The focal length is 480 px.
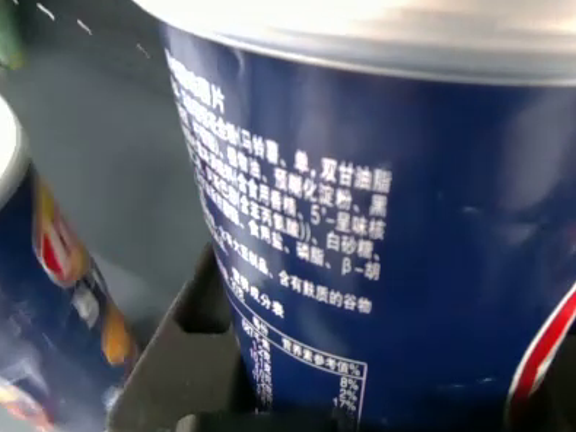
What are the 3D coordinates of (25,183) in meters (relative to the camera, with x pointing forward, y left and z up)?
(0.145, 0.075, 0.010)

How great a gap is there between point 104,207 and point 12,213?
0.964ft

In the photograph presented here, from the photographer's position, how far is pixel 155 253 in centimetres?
39.2

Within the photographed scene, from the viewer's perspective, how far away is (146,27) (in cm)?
39.8

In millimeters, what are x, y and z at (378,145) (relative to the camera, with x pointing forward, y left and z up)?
(42, -8, 6)

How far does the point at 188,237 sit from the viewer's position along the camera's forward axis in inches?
15.78

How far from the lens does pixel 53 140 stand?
1.542ft

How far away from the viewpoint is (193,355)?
3.19 inches

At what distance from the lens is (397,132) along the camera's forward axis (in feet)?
0.134

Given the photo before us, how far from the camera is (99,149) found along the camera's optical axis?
0.462 m

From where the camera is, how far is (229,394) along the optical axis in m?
0.076

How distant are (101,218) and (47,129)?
129mm

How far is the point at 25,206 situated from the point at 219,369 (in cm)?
9.6

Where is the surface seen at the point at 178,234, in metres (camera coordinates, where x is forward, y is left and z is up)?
(0.403, 0.088, -0.015)

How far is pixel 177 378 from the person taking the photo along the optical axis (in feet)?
0.255
